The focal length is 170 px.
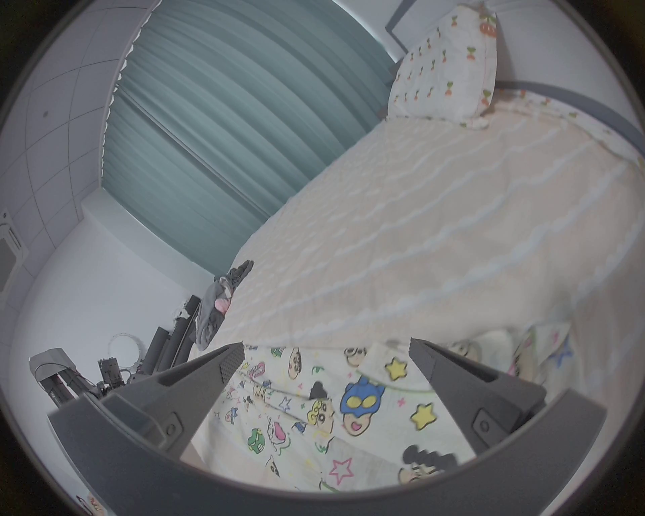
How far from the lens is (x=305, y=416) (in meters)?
0.163

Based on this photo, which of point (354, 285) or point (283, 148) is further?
point (283, 148)

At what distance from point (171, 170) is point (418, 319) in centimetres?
223.2

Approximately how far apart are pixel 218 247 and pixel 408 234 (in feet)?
7.588

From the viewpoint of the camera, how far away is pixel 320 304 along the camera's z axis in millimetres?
307

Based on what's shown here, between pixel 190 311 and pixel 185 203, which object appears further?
pixel 190 311

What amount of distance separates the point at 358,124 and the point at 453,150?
1.099m

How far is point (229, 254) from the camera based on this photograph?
2.110 m

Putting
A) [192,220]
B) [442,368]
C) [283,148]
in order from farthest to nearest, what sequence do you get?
[192,220] → [283,148] → [442,368]

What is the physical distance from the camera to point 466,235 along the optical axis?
0.179 m

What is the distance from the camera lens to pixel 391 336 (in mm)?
181

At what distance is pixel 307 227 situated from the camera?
598 mm

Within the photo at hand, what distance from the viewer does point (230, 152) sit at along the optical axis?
4.085 feet

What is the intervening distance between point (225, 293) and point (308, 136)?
122.5 centimetres

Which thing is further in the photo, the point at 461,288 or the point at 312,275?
the point at 312,275

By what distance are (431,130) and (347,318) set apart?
55.1 cm

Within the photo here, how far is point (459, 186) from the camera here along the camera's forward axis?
222 millimetres

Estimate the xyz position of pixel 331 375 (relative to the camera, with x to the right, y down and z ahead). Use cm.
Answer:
(1.1, 15.0, 19.7)

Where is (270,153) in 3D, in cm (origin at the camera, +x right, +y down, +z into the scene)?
(-42.3, -85.8, 126.1)

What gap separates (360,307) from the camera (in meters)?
0.240

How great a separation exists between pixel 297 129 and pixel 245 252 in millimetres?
1028

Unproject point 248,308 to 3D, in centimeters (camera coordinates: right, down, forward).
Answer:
(-25.5, 17.1, 56.0)

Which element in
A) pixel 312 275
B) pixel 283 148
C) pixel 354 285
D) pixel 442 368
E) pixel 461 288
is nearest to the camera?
pixel 442 368
